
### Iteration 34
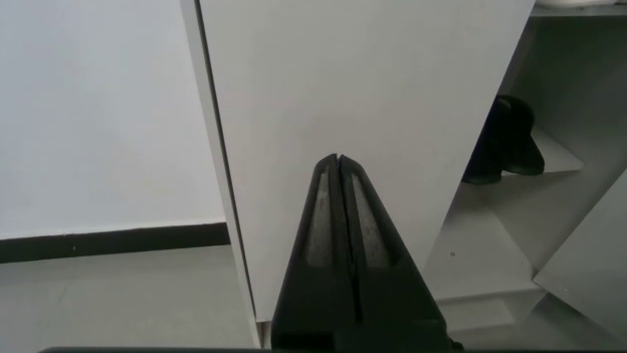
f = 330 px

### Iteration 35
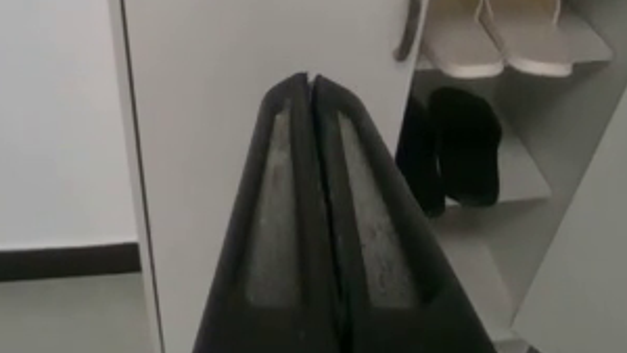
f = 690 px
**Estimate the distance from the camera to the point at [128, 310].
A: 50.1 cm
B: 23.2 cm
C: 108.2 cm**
C

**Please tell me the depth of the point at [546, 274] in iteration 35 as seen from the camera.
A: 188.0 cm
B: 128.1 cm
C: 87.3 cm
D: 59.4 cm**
C

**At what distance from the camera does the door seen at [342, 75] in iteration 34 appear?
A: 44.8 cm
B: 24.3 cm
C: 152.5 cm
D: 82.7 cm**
B

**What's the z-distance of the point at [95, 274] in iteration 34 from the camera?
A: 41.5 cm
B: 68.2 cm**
B

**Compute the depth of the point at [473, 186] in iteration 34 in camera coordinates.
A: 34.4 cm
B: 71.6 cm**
B

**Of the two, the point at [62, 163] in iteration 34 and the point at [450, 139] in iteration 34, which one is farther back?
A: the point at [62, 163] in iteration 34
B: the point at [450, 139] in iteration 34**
A

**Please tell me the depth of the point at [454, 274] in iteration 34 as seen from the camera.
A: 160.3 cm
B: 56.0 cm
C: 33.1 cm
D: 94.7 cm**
B

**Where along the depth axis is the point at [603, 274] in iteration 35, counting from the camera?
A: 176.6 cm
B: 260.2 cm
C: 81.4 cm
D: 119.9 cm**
C

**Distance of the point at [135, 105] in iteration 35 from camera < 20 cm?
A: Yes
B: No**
B

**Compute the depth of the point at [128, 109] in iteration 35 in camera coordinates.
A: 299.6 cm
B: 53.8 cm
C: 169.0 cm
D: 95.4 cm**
B

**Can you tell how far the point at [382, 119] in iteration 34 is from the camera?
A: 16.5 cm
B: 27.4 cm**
B

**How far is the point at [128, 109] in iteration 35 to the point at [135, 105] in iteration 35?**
0.6 cm

